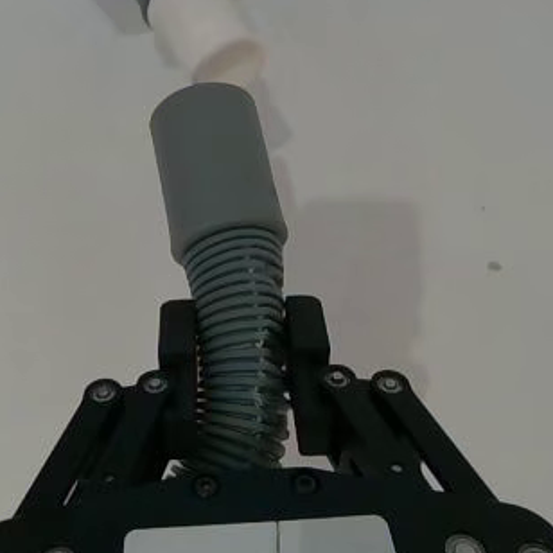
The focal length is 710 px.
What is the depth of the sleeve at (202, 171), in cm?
17.4
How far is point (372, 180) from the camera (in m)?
0.299
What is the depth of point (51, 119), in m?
0.312
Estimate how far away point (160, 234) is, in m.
0.287
